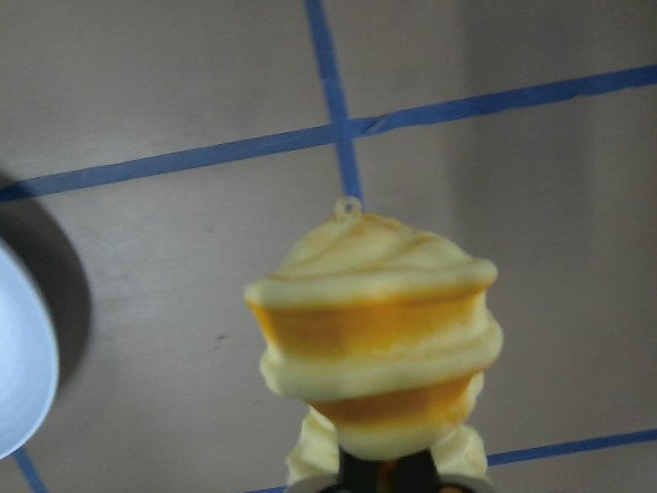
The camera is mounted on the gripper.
From the camera, how far is the spot at pixel (333,226) (inches)? Just the number.
6
Please report the distance between the lens and the spot at pixel (649,270). Give it in inches. Just the number.
13
Who's farther from the camera here, the spot at pixel (228,438) or the spot at pixel (89,39)?
spot at pixel (228,438)
Let me know whether the spot at pixel (249,483) is farther from the camera than 20 in.
No
Can you tell me whether the spot at pixel (12,241) or the spot at pixel (623,481) is closer to the camera?
spot at pixel (12,241)
What's the straight distance from the spot at pixel (249,483) over to the spot at pixel (623,481) (inches)? Just the number.
10
